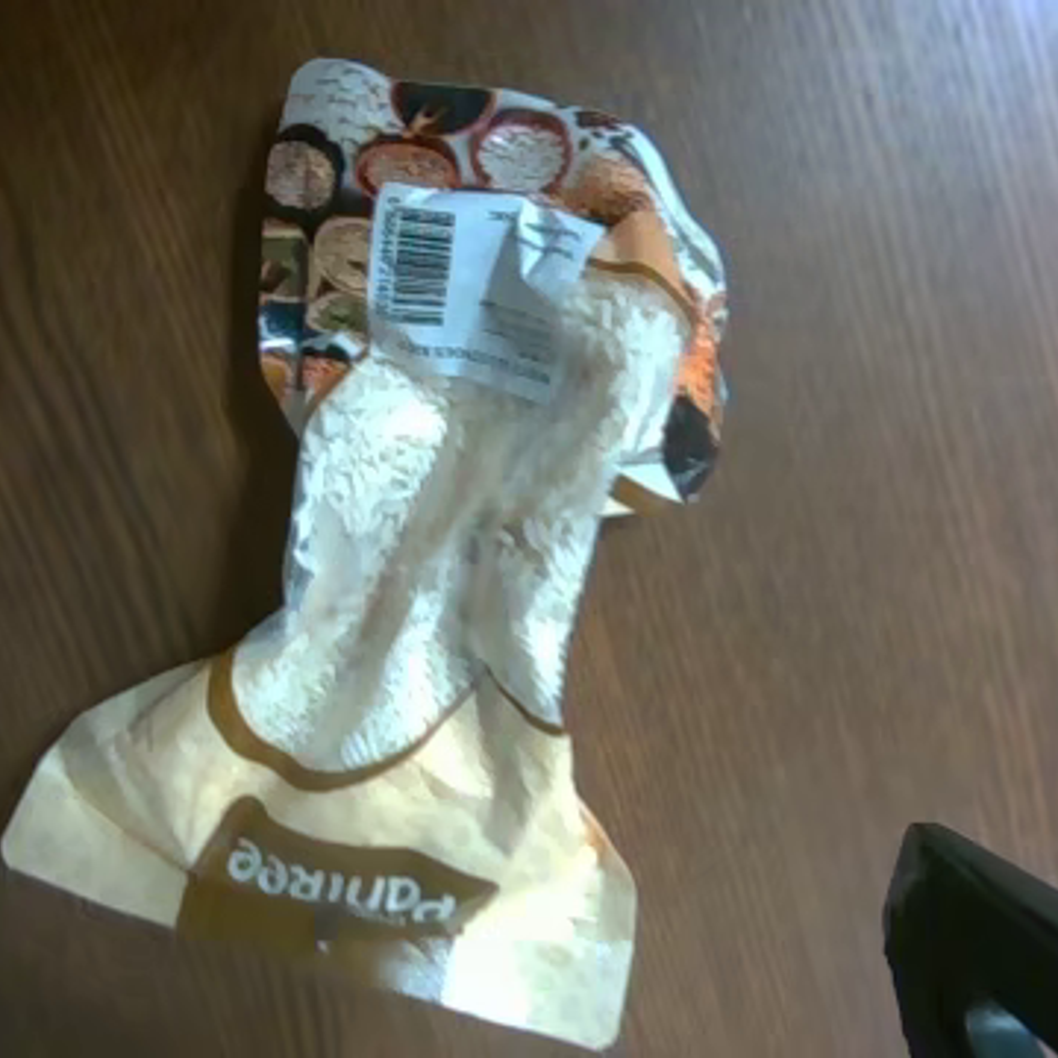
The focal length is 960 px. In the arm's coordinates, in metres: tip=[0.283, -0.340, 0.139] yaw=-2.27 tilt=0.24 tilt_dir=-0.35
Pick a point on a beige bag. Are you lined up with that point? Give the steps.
Beige bag: pixel (307, 803)
Going straight down, the gripper lands at: (443, 598)
Gap right in the picture ≈ -0.029 m
Gap up in the picture ≈ -0.046 m
Picture right, in the arm's axes = (cos(yaw), sin(yaw)) = (cos(-2.27), sin(-2.27)) = (-0.644, -0.765)
Picture up, in the arm's axes = (-sin(yaw), cos(yaw)) = (0.765, -0.644)
Move = gap right · picture right + gap up · picture up = -0.029 · (-0.644, -0.765) + (-0.046) · (0.765, -0.644) = (-0.017, 0.052) m
New position = tip + move = (0.283, -0.340) + (-0.017, 0.052) = (0.266, -0.288) m
Distance to move = √((-0.017)² + 0.052²) = 0.055 m
Lined up (within 0.02 m)? 0.055 ≥ 0.02, so no
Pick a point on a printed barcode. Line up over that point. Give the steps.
Printed barcode: pixel (418, 233)
Going straight down, the gripper lands at: (443, 598)
Gap right in the picture ≈ -0.007 m
Gap up in the picture ≈ 0.074 m
Picture right, in the arm's axes = (cos(yaw), sin(yaw)) = (cos(-2.27), sin(-2.27)) = (-0.644, -0.765)
Picture up, in the arm's axes = (-sin(yaw), cos(yaw)) = (0.765, -0.644)
Move = gap right · picture right + gap up · picture up = -0.007 · (-0.644, -0.765) + 0.074 · (0.765, -0.644) = (0.061, -0.042) m
New position = tip + move = (0.283, -0.340) + (0.061, -0.042) = (0.344, -0.382) m
Distance to move = √(0.061² + (-0.042)²) = 0.074 m
Lined up to begin with (within 0.02 m)? 0.074 ≥ 0.02, so no
